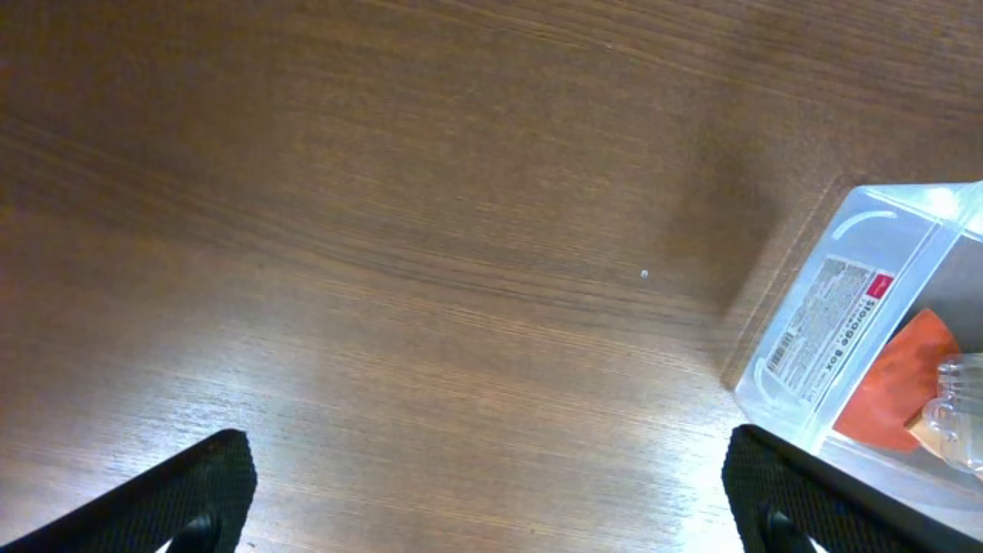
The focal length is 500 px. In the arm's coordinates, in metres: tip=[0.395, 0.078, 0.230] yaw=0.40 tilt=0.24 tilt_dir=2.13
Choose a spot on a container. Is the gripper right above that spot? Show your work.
Container: pixel (893, 263)
Where the gripper would land: (506, 250)
Offset right in the image ≈ 0.193 m
Offset up in the image ≈ 0.010 m, after correcting for the viewing angle (in raw pixels, the point is below the landing spot)
Image right, in the arm's axes = (cos(yaw), sin(yaw)) = (cos(0.40), sin(0.40)) = (0.921, 0.389)
Image up, in the arm's axes = (-sin(yaw), cos(yaw)) = (-0.389, 0.921)
Move = offset right × image right + offset up × image up = 0.193 × (0.921, 0.389) + 0.010 × (-0.389, 0.921) = (0.174, 0.084) m
Goal = tip + move = (0.395, 0.078) + (0.174, 0.084) = (0.569, 0.162) m
Distance to move = √(0.174² + 0.084²) = 0.193 m
Lined up (within 0.02 m)? 0.193 ≥ 0.02, so no
